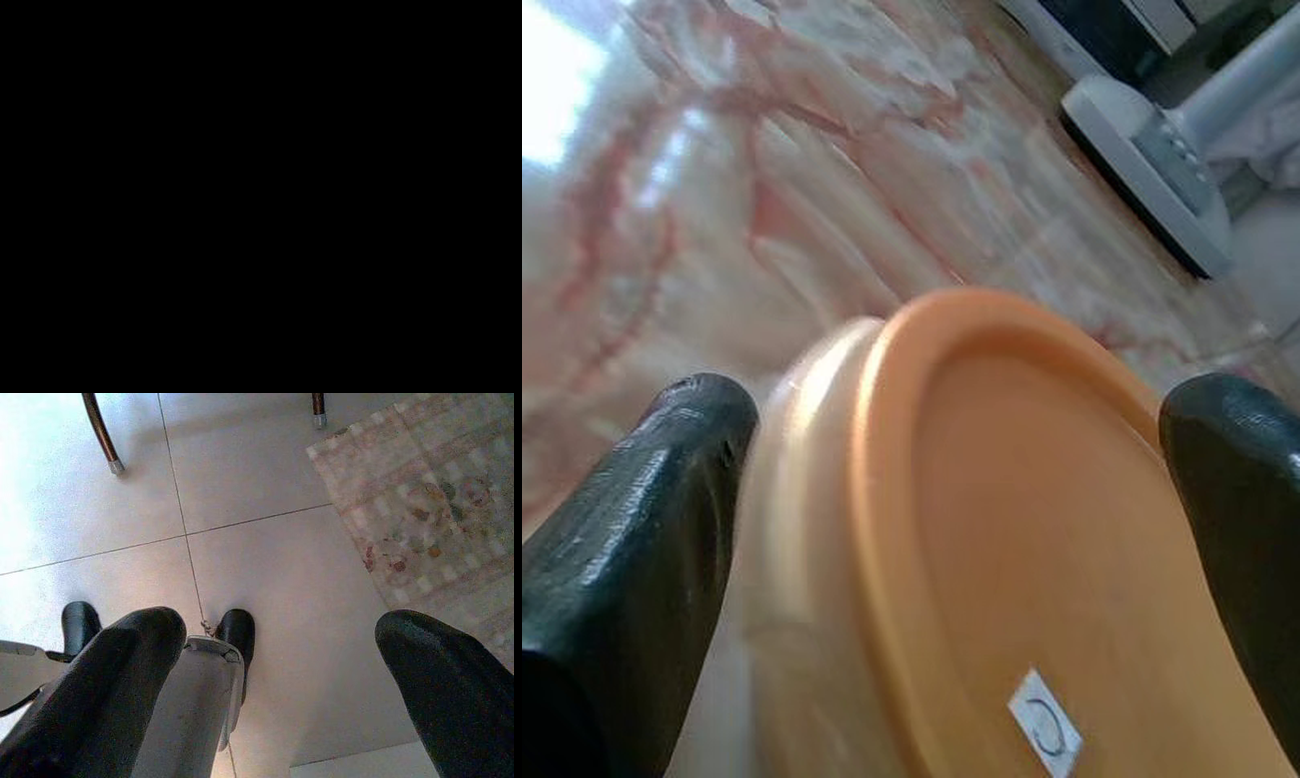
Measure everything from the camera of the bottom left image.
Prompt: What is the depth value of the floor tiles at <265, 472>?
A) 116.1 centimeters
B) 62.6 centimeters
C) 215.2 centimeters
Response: B

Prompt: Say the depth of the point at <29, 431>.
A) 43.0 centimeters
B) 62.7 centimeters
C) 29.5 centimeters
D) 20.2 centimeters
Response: B

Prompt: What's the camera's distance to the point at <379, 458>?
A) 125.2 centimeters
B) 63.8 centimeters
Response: B

